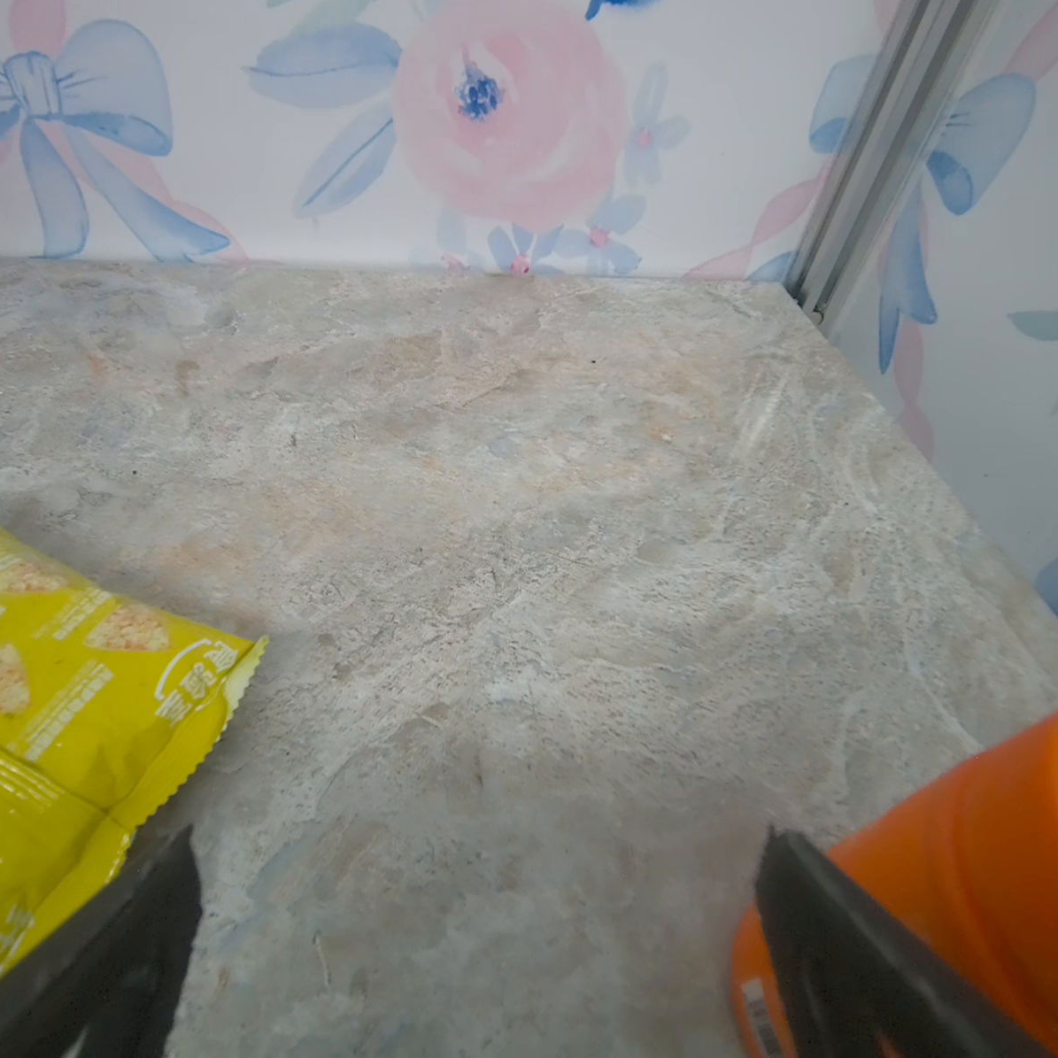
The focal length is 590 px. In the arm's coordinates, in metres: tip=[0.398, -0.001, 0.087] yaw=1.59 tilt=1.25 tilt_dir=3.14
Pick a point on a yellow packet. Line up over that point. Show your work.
Yellow packet: pixel (94, 683)
Going straight down, the gripper lands at: (455, 975)
Error right in the picture ≈ -0.098 m
Error up in the picture ≈ 0.054 m
Picture right, in the arm's axes = (cos(yaw), sin(yaw)) = (cos(1.59), sin(1.59)) = (-0.019, 1.000)
Picture up, in the arm's axes = (-sin(yaw), cos(yaw)) = (-1.000, -0.019)
Move = error right * picture right + error up * picture up = -0.098 * (-0.019, 1.000) + 0.054 * (-1.000, -0.019) = (-0.052, -0.099) m
Target = tip + move = (0.398, -0.001) + (-0.052, -0.099) = (0.346, -0.100) m
Distance to move = sqrt((-0.052)^2 + (-0.099)^2) = 0.112 m
Lined up to begin with (within 0.02 m)? 0.112 >= 0.02, so no
